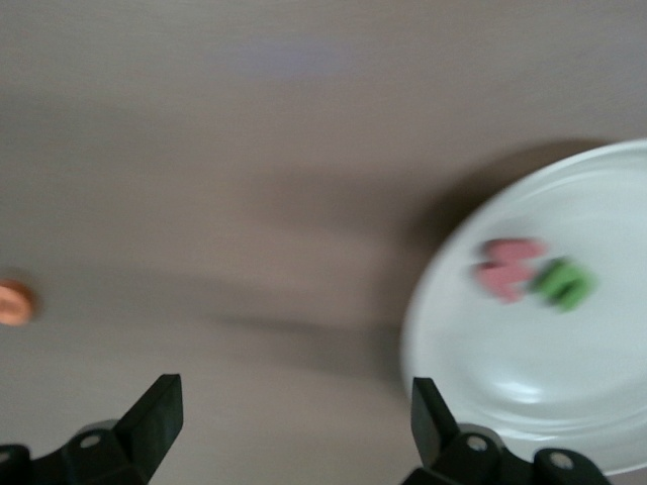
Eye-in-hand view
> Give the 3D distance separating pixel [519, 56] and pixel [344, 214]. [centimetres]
around 10.8 cm
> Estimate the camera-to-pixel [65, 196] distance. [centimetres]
around 20.1 cm
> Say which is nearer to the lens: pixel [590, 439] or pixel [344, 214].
pixel [344, 214]
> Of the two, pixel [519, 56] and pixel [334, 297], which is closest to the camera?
pixel [519, 56]
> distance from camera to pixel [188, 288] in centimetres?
around 21.9 cm
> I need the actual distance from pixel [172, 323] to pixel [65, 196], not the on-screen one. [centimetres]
around 8.9 cm
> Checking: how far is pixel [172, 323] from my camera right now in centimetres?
around 22.8 cm
